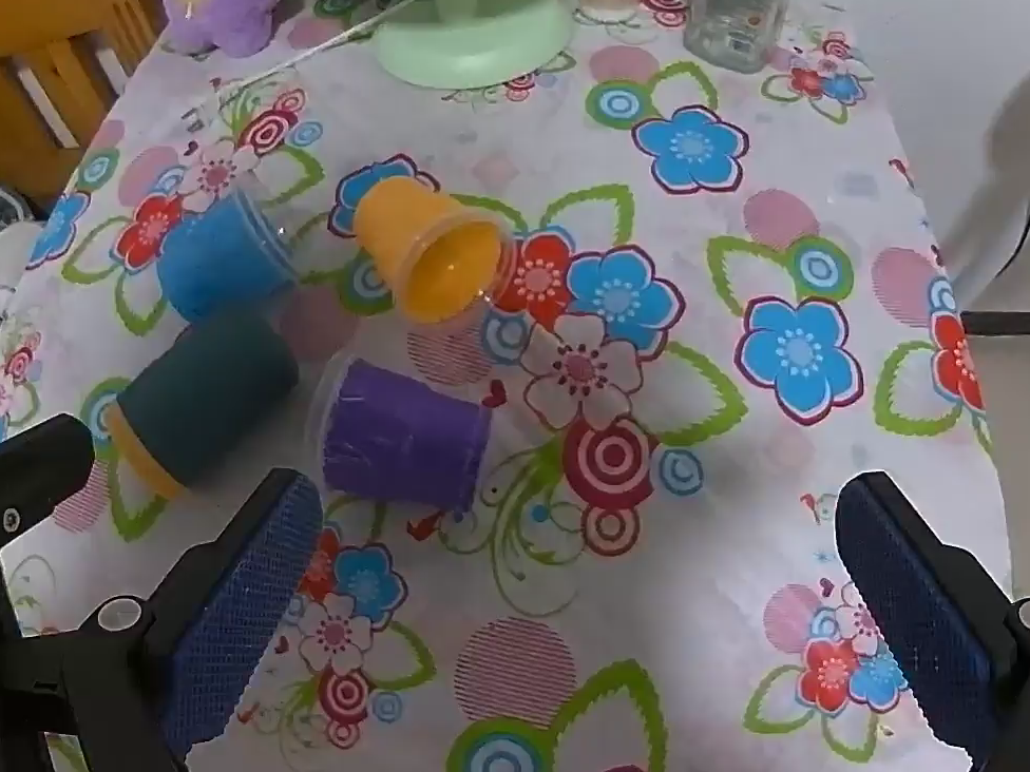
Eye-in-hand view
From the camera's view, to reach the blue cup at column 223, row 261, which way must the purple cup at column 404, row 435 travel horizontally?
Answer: left
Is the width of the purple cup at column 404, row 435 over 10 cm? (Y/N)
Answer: N
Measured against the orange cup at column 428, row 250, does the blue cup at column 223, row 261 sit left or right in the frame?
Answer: left
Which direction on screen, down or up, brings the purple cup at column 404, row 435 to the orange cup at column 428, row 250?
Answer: up
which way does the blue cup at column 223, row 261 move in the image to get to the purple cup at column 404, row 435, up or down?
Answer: down
